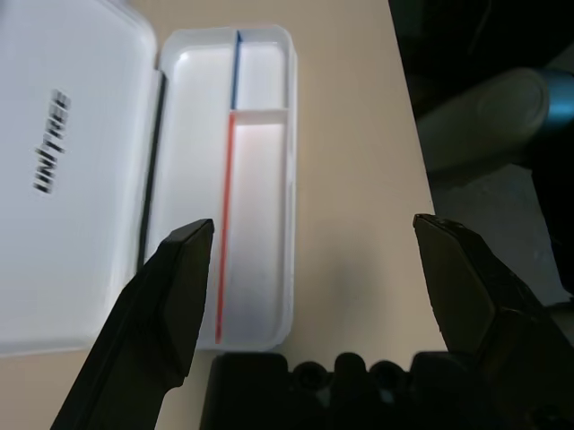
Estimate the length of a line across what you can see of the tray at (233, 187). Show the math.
Real span: about 8.4 cm
Edges: (153, 186), (295, 189)
Span in pixels = sqrt((295 - 153)^2 + (189 - 186)^2) = 142 px
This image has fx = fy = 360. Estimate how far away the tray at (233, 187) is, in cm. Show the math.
Distance = focal length * real span / span in pixels = 360 * 8.4 / 142 = 21.3 cm
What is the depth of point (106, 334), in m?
0.072
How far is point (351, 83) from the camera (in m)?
0.234
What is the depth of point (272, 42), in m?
0.238
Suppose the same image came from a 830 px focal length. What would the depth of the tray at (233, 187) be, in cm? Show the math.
Distance = focal length * real span / span in pixels = 830 * 8.4 / 142 = 49.1 cm
